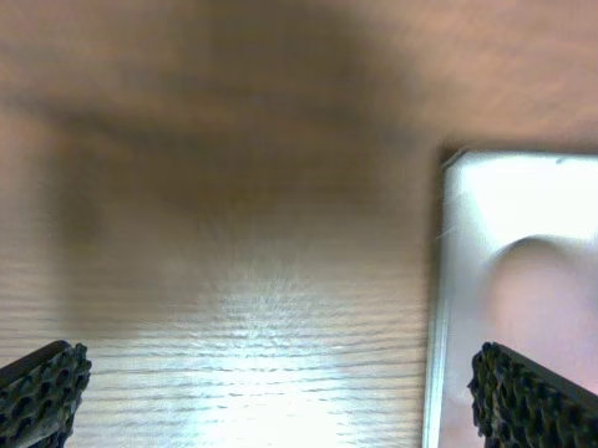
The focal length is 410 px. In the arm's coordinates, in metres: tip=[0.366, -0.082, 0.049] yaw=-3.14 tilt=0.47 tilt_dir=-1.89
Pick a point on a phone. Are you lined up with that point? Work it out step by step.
Phone: pixel (537, 286)
Going straight down, the gripper lands at: (252, 312)
Gap right in the image ≈ 0.119 m
Gap up in the image ≈ 0.009 m
Image right, in the arm's axes = (cos(yaw), sin(yaw)) = (cos(-3.14), sin(-3.14)) = (-1.000, -0.002)
Image up, in the arm's axes = (-sin(yaw), cos(yaw)) = (0.002, -1.000)
Move = gap right * image right + gap up * image up = 0.119 * (-1.000, -0.002) + 0.009 * (0.002, -1.000) = (-0.119, -0.009) m
Goal = tip + move = (0.366, -0.082) + (-0.119, -0.009) = (0.247, -0.091) m
Length of the move = sqrt((-0.119)^2 + (-0.009)^2) = 0.119 m
Lined up (within 0.02 m)? 0.119 >= 0.02, so no
